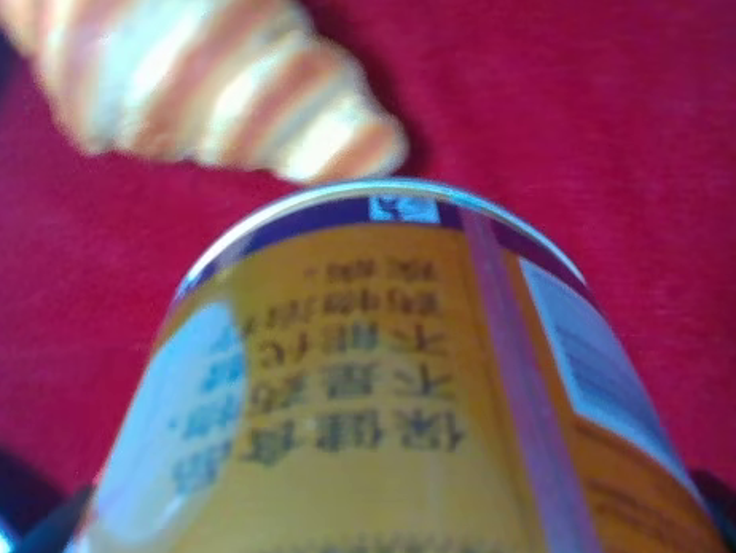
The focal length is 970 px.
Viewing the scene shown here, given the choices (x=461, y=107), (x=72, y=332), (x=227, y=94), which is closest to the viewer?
(x=227, y=94)

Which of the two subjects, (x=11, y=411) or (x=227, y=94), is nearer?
(x=227, y=94)

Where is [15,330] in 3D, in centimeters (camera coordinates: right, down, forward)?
(-13.2, 2.0, 36.2)

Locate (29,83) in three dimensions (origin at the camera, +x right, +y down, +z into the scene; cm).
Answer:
(-12.0, -6.8, 34.6)

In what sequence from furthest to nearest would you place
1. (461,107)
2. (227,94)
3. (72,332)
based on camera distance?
(72,332)
(461,107)
(227,94)

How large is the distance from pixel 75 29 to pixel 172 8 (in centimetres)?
3.1

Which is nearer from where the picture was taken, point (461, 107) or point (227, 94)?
point (227, 94)

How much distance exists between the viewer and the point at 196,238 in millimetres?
346

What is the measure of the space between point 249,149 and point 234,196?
0.037 m

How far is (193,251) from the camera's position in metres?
0.347

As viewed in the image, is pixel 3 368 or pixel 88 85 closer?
pixel 88 85

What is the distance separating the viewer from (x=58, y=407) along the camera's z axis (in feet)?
1.199

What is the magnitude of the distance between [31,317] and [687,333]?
23.4cm

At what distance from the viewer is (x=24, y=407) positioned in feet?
1.205

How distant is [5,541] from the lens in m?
0.349

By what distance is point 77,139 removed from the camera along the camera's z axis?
1.049 ft

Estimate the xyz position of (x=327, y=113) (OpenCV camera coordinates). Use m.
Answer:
(-0.013, -0.051, 0.305)

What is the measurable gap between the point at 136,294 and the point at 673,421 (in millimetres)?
194

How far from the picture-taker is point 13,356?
0.364m

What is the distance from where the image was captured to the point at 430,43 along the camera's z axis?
0.322 meters

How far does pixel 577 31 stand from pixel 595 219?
0.061 metres

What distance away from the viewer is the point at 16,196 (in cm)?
35.4

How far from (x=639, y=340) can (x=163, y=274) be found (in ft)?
0.552
